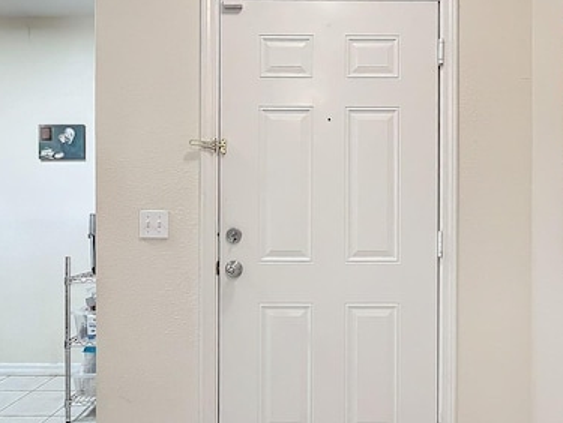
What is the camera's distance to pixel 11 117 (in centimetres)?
361

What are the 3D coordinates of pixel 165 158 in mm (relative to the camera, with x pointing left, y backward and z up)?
(450, -2005, 207)

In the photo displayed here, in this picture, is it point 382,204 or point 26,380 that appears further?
point 26,380

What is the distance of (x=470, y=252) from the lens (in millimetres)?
1936

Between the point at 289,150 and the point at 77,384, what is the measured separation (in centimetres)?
220

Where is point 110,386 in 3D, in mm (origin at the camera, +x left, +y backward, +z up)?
(672, -1990, -693)

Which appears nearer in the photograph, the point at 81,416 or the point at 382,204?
the point at 382,204

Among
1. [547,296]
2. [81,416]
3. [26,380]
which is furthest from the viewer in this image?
[26,380]

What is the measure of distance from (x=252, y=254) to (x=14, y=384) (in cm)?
241

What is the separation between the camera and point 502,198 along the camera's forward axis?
6.35 ft

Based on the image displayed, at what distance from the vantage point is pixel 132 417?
1979mm

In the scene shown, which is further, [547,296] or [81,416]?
[81,416]

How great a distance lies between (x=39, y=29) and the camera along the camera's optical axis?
3606 mm

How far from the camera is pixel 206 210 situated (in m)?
1.99

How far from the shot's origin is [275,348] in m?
1.97

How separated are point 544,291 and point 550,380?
1.06ft

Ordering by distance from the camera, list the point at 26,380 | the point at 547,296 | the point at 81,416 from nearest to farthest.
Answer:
1. the point at 547,296
2. the point at 81,416
3. the point at 26,380

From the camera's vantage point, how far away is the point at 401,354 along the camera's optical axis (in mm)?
1943

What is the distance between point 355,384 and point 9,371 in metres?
2.78

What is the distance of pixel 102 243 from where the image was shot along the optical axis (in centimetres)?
201

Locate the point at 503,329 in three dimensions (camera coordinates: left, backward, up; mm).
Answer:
(-883, -1920, -468)

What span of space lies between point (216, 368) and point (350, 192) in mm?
872

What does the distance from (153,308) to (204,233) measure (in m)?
0.36
